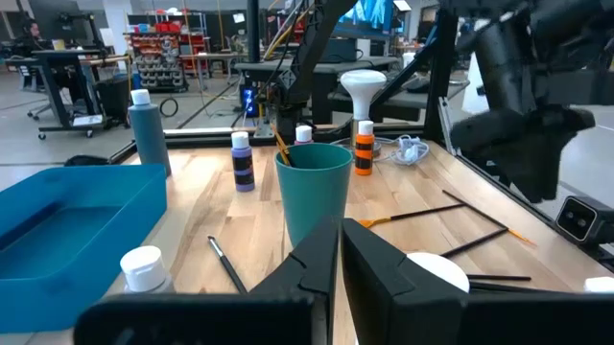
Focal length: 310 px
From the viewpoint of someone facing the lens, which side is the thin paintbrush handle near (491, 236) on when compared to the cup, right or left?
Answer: Left.
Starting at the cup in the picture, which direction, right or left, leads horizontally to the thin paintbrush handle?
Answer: Right.
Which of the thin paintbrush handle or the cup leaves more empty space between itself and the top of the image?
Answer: The thin paintbrush handle.
